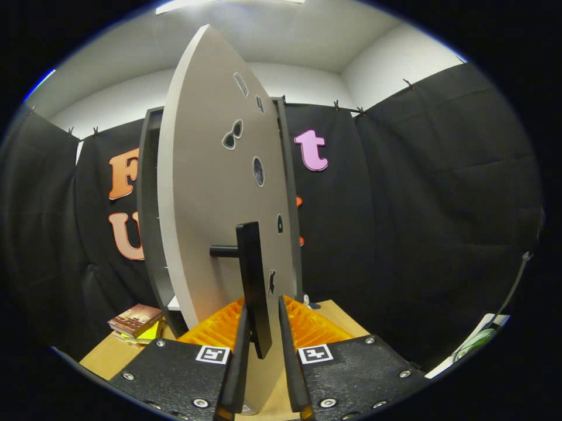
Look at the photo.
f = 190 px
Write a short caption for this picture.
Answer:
Gripper at a pale door's black handle
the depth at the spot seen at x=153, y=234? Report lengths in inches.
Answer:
roughly 16.2 inches
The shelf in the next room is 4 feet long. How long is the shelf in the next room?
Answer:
4 feet
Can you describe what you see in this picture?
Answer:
A fisheye view shows a gripper with orange fingers at the black handle of a pale, open door, with black curtains and colourful letters behind it.
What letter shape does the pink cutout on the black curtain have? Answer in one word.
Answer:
T
